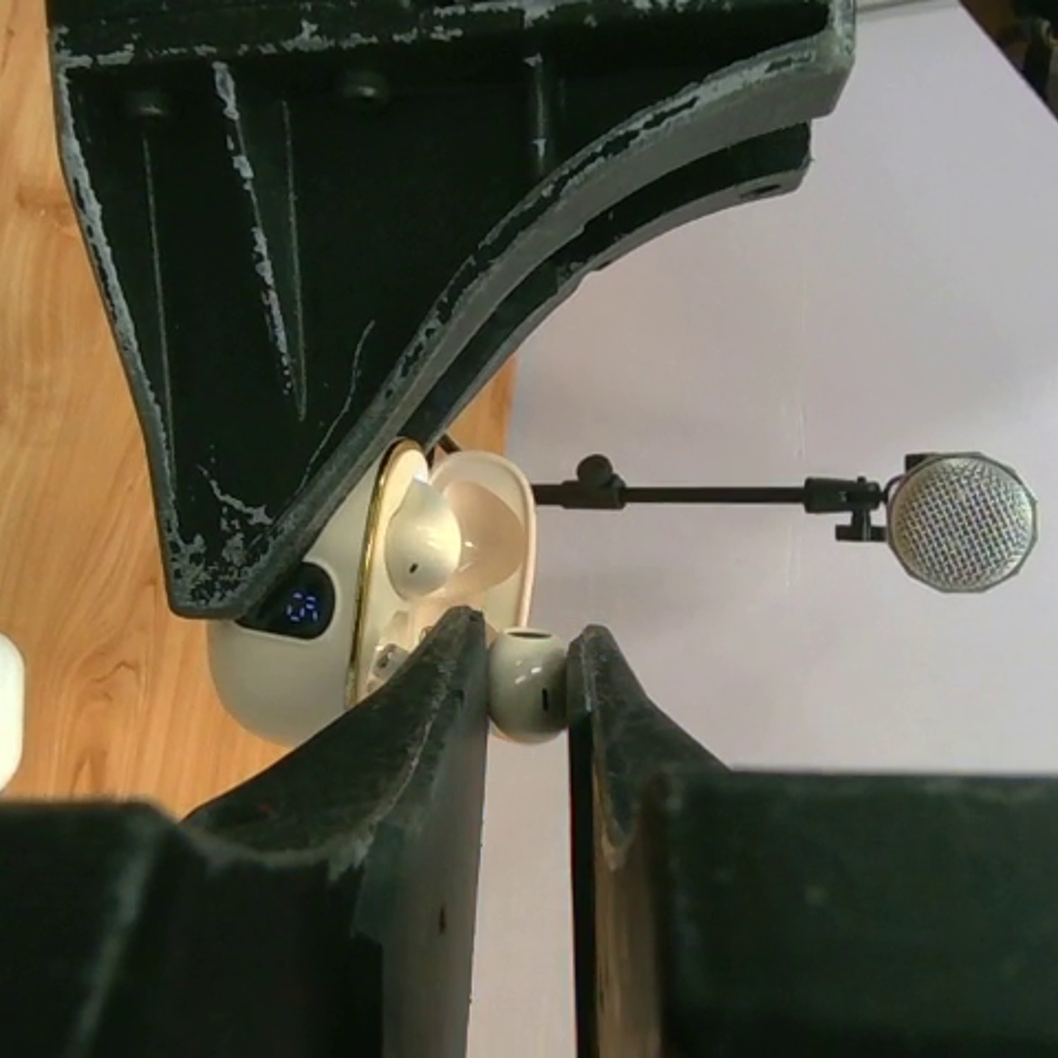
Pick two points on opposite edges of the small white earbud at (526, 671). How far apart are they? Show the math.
True span ≈ 1.7 cm
Opposite edges: (525, 628), (528, 743)
Span in the image = √((528 - 525)² + (743 - 628)²) = 115 px
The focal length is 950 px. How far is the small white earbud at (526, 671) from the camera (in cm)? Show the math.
Distance from the camera = focal length × true span / span in the image = 950 × 1.7 / 115 = 14.0 cm
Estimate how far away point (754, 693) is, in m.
0.661
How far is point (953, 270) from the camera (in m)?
0.668
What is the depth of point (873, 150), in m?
0.711
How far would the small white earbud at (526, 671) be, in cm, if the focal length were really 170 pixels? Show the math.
Distance from the camera = focal length × true span / span in the image = 170 × 1.7 / 115 = 2.5 cm
